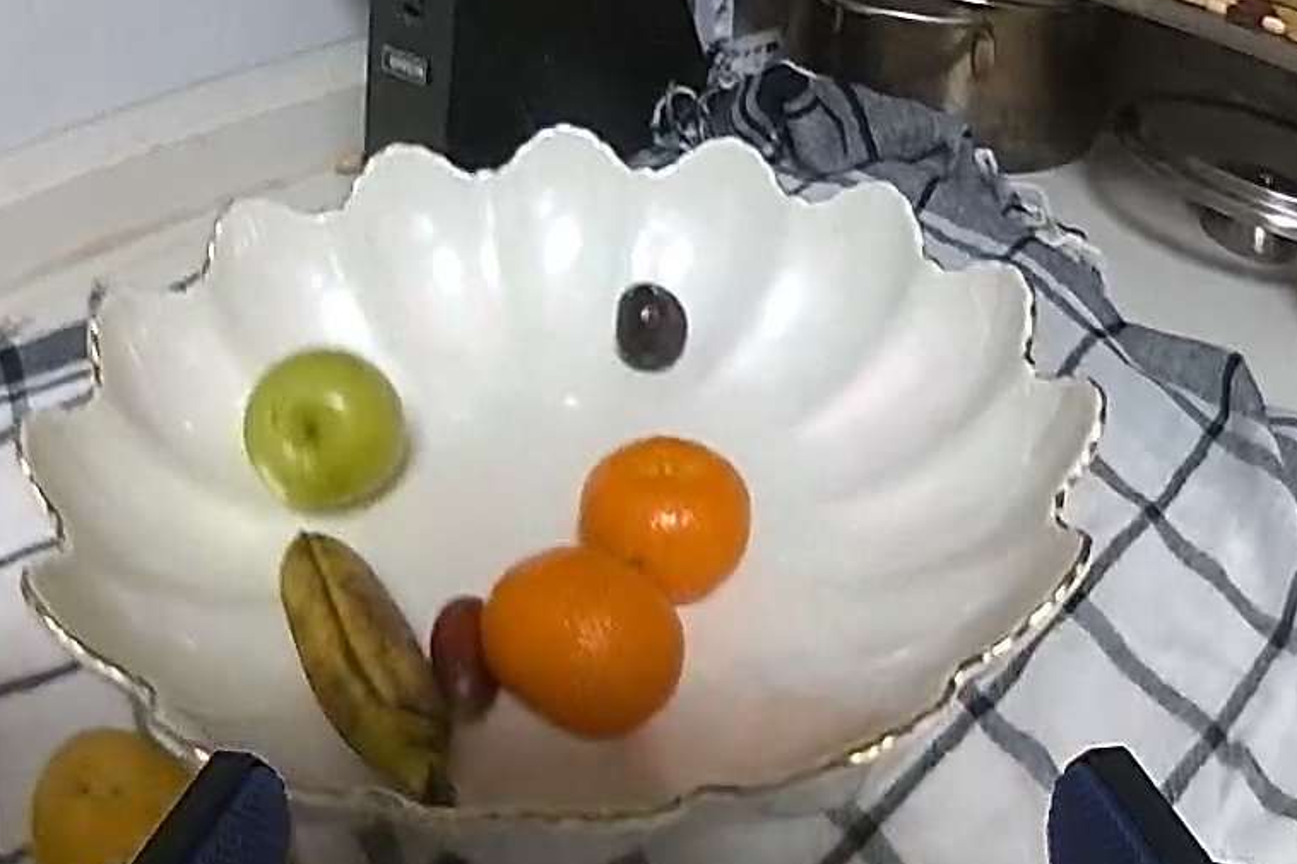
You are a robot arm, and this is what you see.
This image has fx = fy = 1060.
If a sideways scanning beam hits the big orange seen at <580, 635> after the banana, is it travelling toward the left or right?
right
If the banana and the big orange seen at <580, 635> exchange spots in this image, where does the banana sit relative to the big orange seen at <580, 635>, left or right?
right
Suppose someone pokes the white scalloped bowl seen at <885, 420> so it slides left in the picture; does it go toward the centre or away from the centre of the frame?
toward the centre
